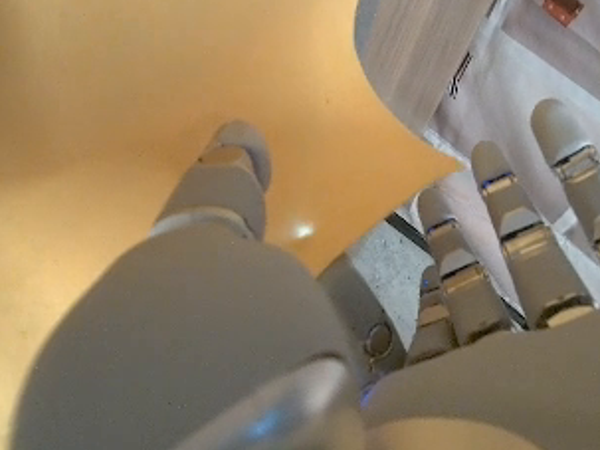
(1) I want to know how far the spot at pixel (565, 6) is from the spot at pixel (589, 58). (in meters)
Solution: It's about 0.056 metres.
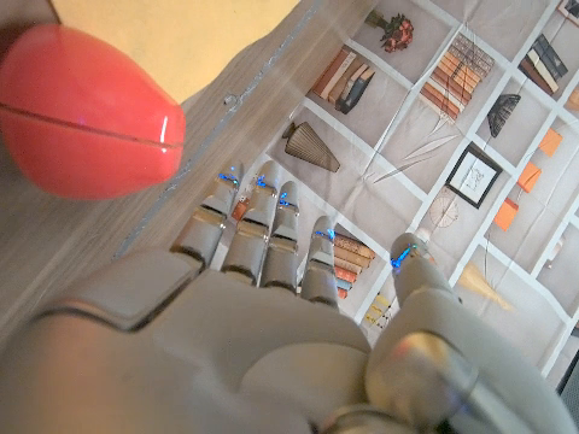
(2) I want to know how far the spot at pixel (199, 171) is from the spot at pixel (136, 141). (in meters)
Solution: It's about 0.234 metres.
